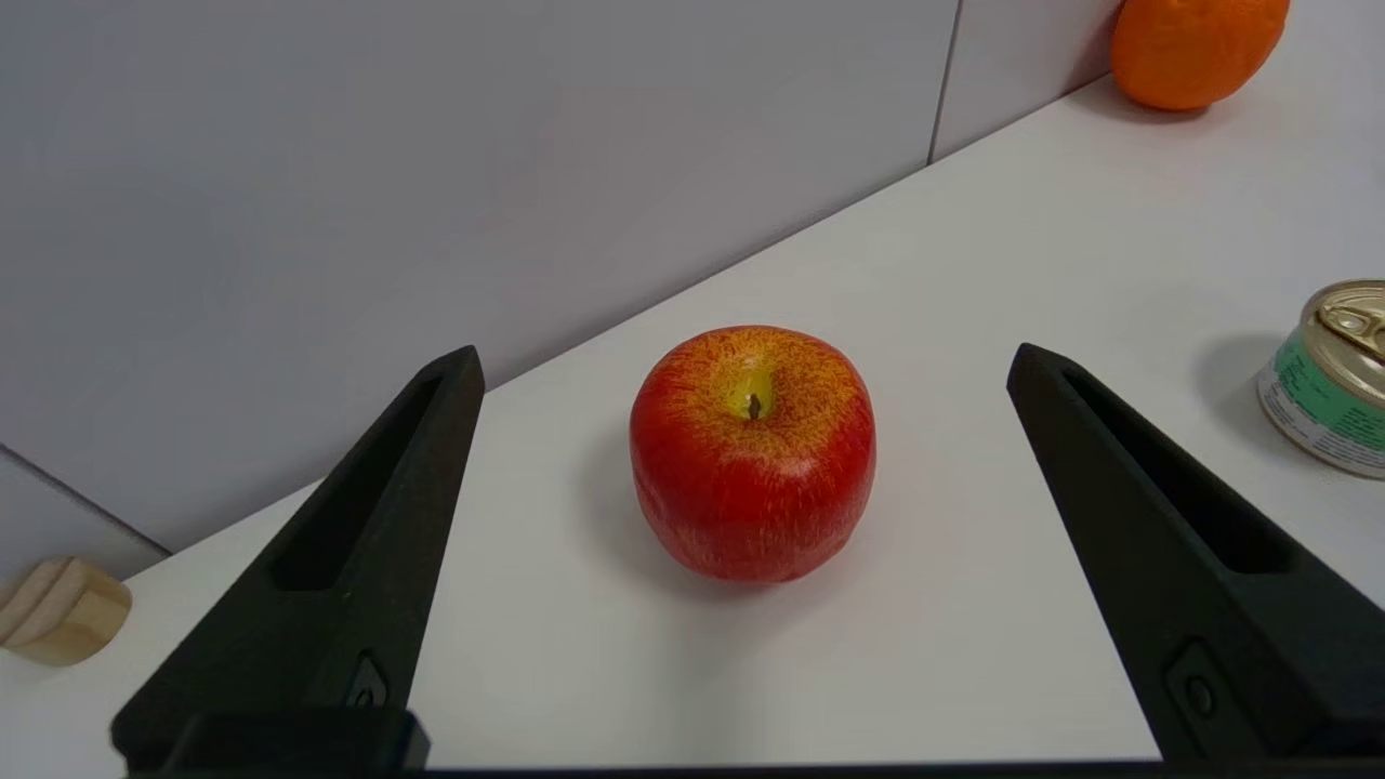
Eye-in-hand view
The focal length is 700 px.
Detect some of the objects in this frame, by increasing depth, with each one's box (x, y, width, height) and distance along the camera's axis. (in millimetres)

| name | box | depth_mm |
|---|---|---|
| red apple | [630, 326, 245, 257] | 195 |
| small tin can | [1256, 280, 129, 199] | 236 |
| wooden block | [0, 557, 131, 108] | 238 |
| orange fruit | [1111, 0, 179, 110] | 360 |

